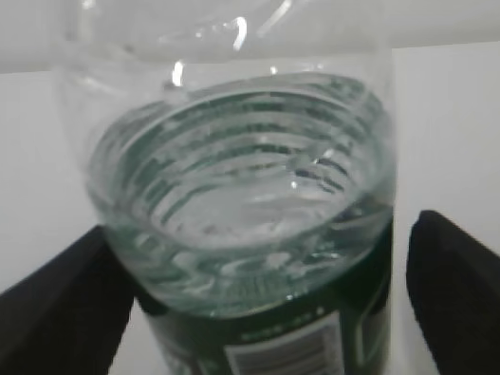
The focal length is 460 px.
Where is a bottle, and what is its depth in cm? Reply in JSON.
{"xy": [166, 61], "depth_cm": 35.3}
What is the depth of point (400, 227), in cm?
19.5
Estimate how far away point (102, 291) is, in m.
0.092
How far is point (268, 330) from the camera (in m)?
0.083
